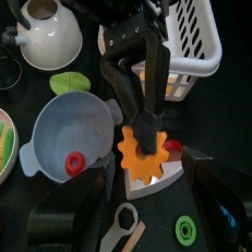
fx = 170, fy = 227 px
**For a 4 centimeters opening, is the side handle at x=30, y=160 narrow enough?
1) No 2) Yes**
2

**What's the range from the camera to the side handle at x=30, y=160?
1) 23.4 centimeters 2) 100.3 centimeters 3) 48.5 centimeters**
1

